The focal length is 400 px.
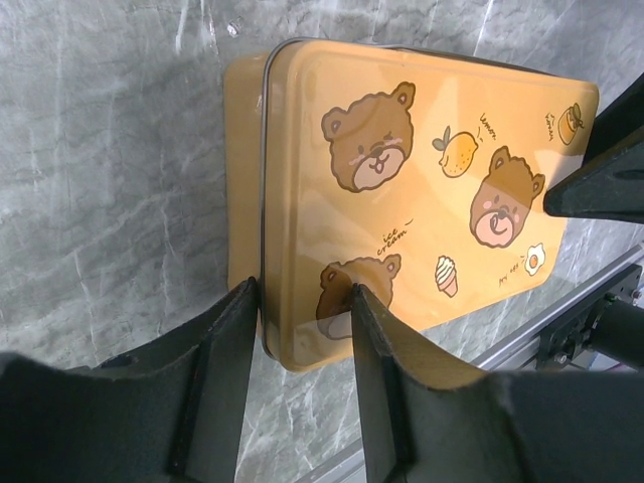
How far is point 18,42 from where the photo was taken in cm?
11.5

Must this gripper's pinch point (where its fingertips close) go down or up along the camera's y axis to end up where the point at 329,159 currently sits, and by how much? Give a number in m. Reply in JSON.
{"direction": "up", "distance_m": 0.044}

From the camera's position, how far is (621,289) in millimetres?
453

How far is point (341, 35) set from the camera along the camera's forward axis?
171mm

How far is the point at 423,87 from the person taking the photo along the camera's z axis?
5.37 inches

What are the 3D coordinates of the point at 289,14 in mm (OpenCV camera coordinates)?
(-13, -91, 156)

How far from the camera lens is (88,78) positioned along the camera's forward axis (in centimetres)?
12.7

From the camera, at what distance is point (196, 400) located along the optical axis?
7.6 centimetres

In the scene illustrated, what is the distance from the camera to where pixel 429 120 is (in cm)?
14.3

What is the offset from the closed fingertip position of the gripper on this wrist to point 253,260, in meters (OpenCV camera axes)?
(-0.019, -0.012, -0.004)

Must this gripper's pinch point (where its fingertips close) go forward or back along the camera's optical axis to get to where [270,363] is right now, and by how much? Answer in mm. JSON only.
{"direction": "forward", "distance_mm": 58}

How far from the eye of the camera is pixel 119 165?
13.9cm

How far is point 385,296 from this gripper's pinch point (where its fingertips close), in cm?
3.4

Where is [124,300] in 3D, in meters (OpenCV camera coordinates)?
(-0.078, 0.022, 0.155)

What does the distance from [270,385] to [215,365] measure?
0.440ft

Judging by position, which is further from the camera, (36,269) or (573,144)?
(573,144)

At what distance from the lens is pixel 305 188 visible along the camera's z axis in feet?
0.404

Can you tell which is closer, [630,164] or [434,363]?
[434,363]

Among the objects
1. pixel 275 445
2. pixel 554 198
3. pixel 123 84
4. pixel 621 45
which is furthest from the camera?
pixel 621 45

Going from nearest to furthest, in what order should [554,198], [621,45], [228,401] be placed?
[228,401] < [554,198] < [621,45]

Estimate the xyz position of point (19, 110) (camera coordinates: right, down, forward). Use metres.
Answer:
(-0.093, -0.041, 0.120)

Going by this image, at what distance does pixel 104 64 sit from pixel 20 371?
12.4cm

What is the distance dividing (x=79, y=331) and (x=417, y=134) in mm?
147

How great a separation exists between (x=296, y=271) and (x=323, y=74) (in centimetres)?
6.1

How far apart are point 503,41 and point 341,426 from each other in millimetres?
259

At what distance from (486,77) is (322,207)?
0.285 ft

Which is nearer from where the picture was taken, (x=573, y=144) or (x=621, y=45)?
(x=573, y=144)
